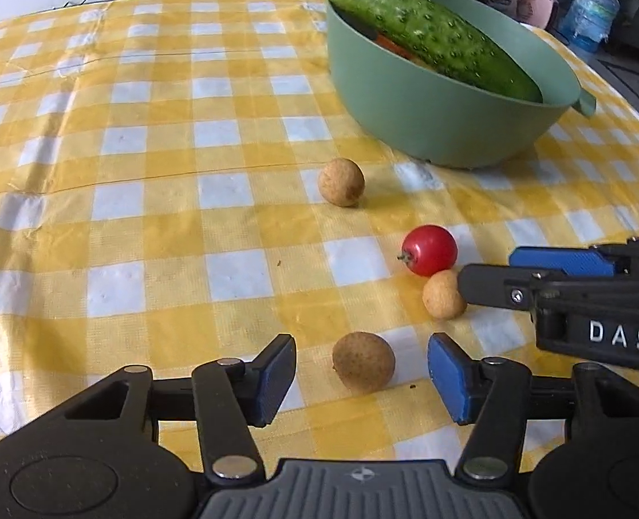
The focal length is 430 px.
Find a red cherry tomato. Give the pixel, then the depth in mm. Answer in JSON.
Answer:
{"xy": [429, 250], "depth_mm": 214}

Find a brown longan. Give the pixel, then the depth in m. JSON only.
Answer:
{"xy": [363, 361], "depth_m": 0.171}

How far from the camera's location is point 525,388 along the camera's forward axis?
0.085 metres

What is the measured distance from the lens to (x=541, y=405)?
8.7cm

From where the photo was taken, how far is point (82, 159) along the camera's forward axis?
238mm

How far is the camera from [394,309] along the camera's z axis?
21.3 cm

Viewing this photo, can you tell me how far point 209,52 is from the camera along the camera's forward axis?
1.093 feet

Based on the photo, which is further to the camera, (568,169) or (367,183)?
(568,169)

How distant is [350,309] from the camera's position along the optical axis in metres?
0.210

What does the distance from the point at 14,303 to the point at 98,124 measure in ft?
0.472

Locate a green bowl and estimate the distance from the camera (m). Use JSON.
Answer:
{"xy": [417, 111], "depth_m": 0.233}

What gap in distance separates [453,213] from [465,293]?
0.084m

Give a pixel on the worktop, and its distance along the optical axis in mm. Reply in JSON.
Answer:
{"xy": [130, 203], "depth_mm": 224}

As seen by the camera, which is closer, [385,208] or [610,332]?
[610,332]

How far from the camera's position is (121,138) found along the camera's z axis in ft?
0.833

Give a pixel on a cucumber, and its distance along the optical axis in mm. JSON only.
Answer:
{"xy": [429, 31], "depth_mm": 216}

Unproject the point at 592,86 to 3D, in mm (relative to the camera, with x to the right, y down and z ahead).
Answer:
(375, -240, 468)

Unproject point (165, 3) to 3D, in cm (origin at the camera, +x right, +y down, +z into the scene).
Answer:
(-17.7, -27.7, 38.8)

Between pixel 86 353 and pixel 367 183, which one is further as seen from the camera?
pixel 367 183

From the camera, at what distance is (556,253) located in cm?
18.6

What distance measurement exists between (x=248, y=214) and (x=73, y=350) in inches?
4.67

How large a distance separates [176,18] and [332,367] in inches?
14.72
